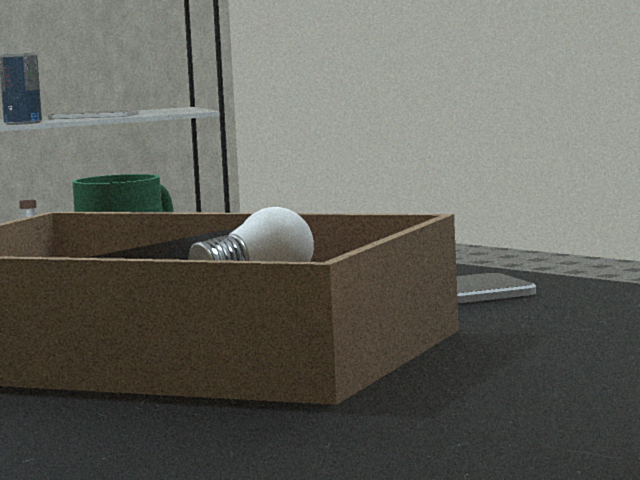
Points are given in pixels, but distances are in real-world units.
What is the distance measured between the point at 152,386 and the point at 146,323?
0.117 feet

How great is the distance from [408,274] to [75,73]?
4.51m

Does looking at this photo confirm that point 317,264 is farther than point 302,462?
Yes

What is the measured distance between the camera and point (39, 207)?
521.0 cm

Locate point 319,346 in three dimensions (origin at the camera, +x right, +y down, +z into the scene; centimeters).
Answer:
(0.0, 5.6, 88.1)

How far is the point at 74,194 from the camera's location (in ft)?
4.42

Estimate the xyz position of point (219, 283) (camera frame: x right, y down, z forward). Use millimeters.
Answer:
(-54, 23, 899)

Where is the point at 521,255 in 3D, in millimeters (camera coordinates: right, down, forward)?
(827, 64, 6851)

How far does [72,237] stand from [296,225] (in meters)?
0.24

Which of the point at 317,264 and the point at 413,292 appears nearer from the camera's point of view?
the point at 317,264

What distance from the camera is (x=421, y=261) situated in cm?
99.9

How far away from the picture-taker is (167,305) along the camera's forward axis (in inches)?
35.99

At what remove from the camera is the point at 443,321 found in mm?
1036

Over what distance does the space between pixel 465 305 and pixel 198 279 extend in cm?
29.7

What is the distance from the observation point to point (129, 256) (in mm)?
986

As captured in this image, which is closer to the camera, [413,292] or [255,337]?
[255,337]

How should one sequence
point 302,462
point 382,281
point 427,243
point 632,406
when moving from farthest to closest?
point 427,243 → point 382,281 → point 632,406 → point 302,462

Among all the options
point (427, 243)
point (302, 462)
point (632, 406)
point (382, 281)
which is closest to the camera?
point (302, 462)

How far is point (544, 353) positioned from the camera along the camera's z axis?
3.225 feet

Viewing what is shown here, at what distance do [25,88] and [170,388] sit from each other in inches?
79.84

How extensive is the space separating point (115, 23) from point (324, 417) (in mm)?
4838

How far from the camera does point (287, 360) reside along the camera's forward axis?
0.89 metres

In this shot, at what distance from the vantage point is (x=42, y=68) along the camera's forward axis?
17.096 ft
